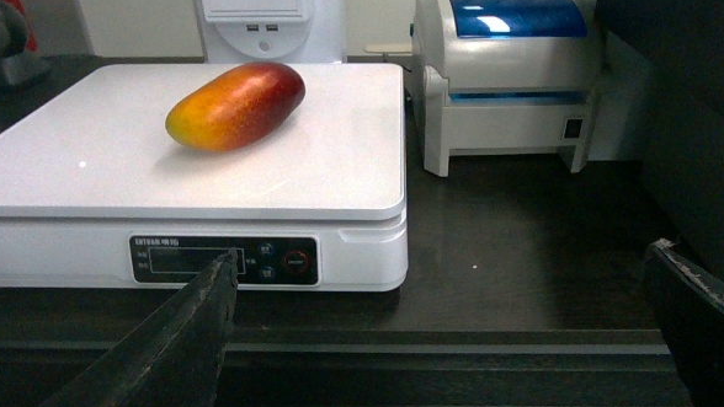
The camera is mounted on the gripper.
Prompt: Tool tip moves 0.2 meters along its heading. Still short of the dark red mango afterwards?
Response: Yes.

Prompt: Should the TCP slide left or right to align with the dark red mango?
Response: With respect to the fingers, the dark red mango is located on the left.

